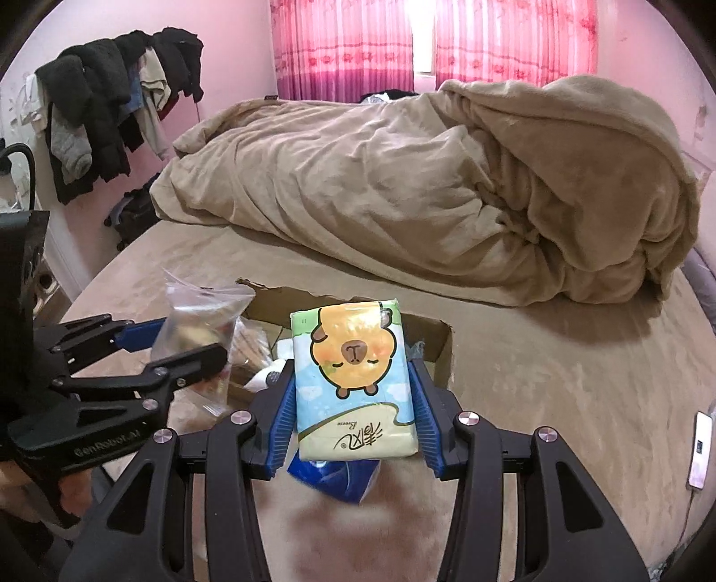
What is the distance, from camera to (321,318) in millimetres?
110

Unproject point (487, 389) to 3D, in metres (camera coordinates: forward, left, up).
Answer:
(0.282, -0.156, -0.112)

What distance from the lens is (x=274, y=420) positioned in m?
0.077

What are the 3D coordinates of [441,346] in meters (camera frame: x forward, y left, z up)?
(0.286, -0.096, -0.057)

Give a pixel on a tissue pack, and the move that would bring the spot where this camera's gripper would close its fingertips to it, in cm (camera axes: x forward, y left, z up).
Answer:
[354, 381], offset (-3.1, 0.1, 0.4)

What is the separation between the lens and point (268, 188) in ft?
1.480

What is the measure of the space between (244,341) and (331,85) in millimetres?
2757

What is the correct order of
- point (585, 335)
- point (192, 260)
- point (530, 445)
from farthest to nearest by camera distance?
point (192, 260), point (585, 335), point (530, 445)

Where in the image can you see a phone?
[701,448]

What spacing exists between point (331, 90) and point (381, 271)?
8.537 ft

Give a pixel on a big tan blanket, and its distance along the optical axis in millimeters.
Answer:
(425, 188), 330 millimeters

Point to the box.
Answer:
[441,349]

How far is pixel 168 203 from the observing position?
59.9cm

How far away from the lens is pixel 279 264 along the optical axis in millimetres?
454

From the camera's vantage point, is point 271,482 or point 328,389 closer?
point 328,389

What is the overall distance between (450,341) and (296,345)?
191 millimetres

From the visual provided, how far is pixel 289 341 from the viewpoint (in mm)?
292

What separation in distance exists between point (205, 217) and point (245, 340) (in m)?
0.456

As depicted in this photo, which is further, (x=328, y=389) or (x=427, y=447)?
(x=328, y=389)

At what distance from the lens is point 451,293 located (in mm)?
393

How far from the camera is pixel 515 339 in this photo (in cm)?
33.2
